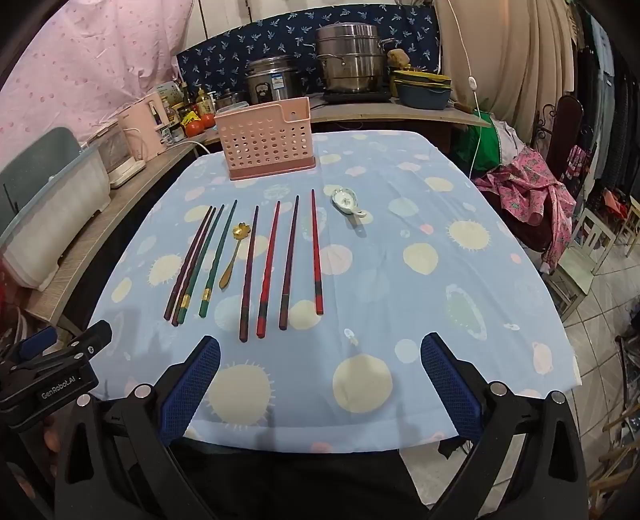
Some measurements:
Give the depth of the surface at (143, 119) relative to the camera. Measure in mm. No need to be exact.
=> 586 millimeters
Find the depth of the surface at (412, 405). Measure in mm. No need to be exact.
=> 176 millimeters
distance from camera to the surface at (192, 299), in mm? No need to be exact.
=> 280 millimeters
